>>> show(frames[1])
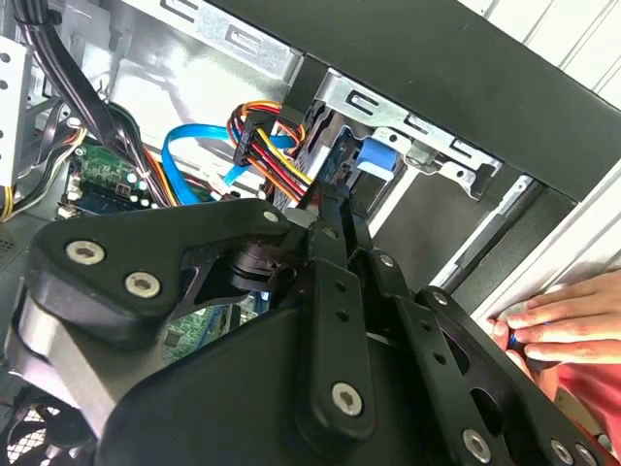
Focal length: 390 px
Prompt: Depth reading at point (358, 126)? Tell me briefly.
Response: The range from the camera to point (358, 126) is 16.4 centimeters.

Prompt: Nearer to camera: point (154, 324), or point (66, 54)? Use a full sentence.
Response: The nearer to the camera, of point (154, 324) and point (66, 54), is point (154, 324).

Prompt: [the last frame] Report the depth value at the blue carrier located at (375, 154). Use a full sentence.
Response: The picture puts the blue carrier located at (375, 154) at a depth of 16.4 centimeters.

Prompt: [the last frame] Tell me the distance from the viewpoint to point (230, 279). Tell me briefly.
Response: The camera depth at point (230, 279) is 11.0 centimeters.

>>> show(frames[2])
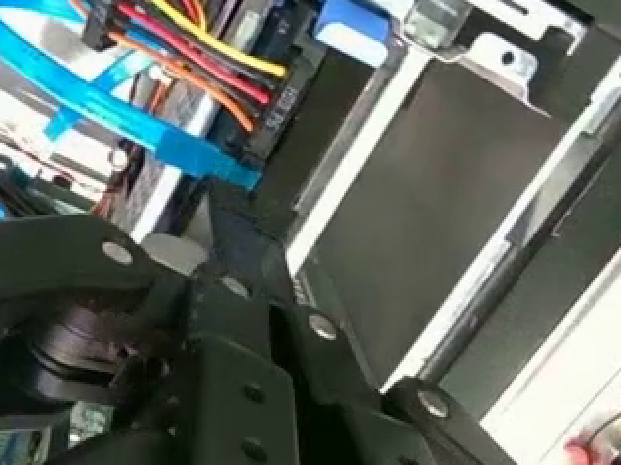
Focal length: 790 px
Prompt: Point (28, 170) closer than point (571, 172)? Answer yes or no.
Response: No.

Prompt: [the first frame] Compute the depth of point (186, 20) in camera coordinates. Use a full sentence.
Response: The distance from the camera to point (186, 20) comes out to 12.4 centimeters.

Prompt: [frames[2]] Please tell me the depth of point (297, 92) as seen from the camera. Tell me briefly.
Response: The distance from the camera to point (297, 92) is 18.7 centimeters.

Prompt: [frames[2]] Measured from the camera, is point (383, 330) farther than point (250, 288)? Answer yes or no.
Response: Yes.

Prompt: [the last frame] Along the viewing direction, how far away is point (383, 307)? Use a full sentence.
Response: Relative to the camera, point (383, 307) sits at a depth of 28.8 centimeters.

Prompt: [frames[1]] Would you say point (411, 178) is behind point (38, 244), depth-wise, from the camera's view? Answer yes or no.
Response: Yes.

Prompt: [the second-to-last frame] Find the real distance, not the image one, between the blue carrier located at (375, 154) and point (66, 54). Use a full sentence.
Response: The straight-line distance between the blue carrier located at (375, 154) and point (66, 54) is 14.2 centimeters.

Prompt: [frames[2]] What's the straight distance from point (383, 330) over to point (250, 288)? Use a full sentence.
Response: The actual distance between point (383, 330) and point (250, 288) is close to 15.8 centimeters.

